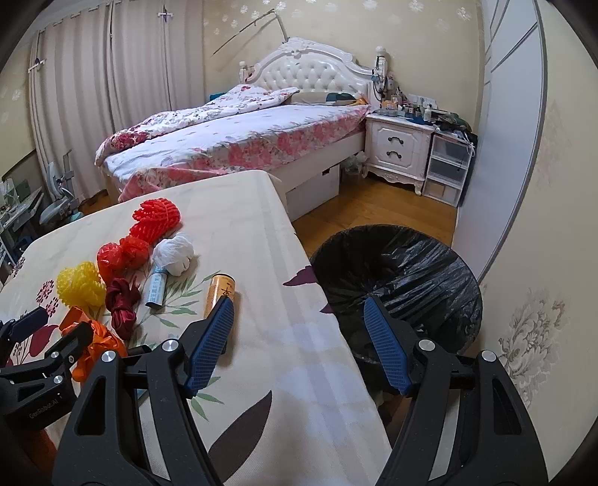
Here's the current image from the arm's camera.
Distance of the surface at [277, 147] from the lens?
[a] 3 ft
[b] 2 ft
a
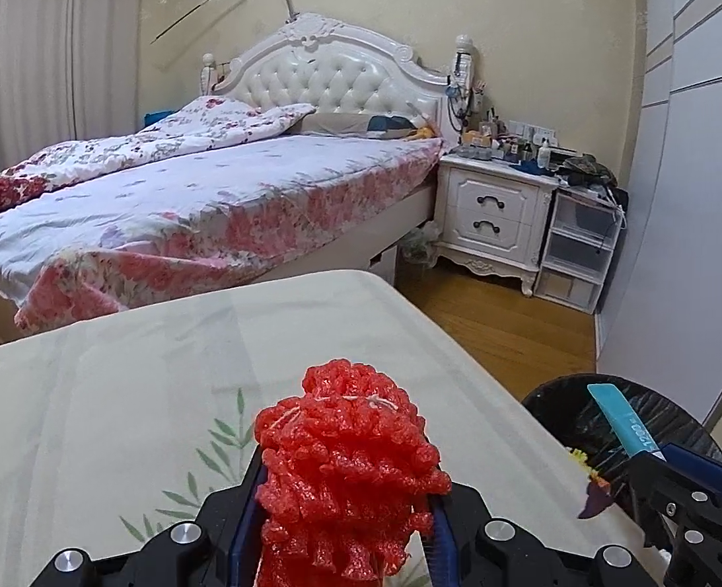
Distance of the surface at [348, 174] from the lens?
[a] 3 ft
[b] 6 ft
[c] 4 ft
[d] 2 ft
c
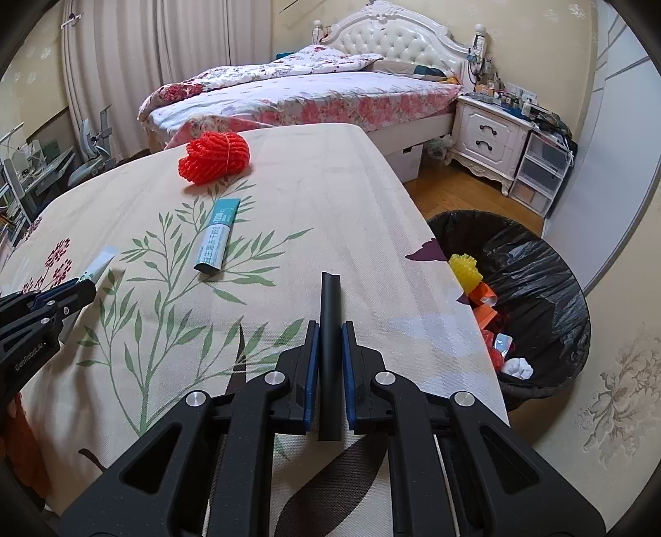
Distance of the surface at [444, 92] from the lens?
4 ft.
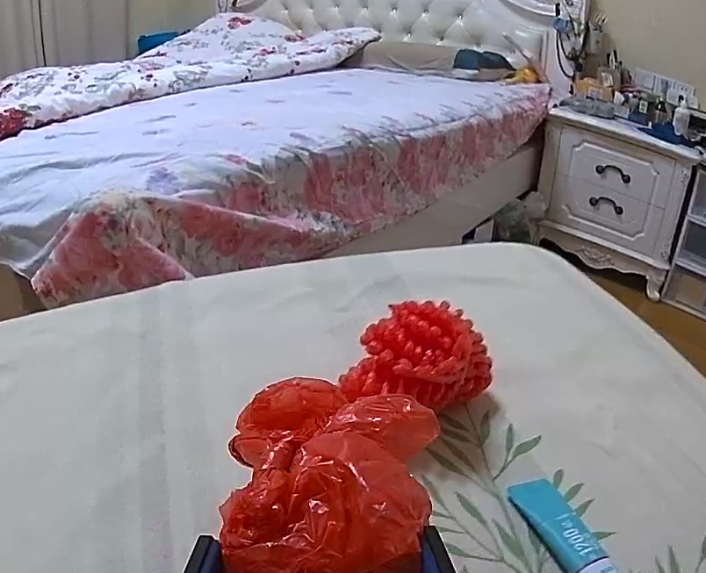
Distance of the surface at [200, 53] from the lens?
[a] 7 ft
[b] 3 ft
a
